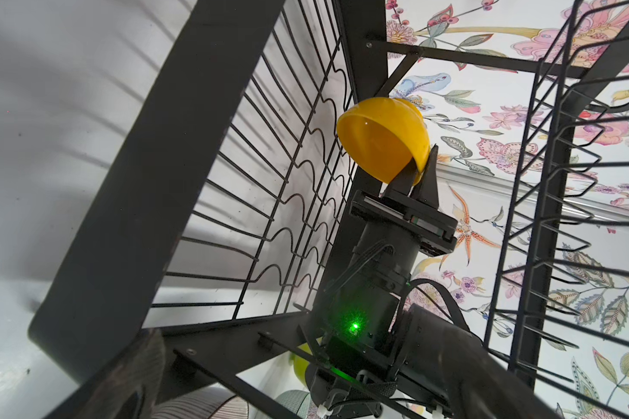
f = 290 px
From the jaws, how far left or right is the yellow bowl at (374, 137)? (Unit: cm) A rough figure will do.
The left/right gap between the gripper fingers and the yellow bowl at (374, 137) measures 9cm to the right.
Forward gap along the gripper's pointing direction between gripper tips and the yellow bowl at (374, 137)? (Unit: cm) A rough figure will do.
Depth-wise, along the approach, the yellow bowl at (374, 137) lies in front of the fingers by 27cm.
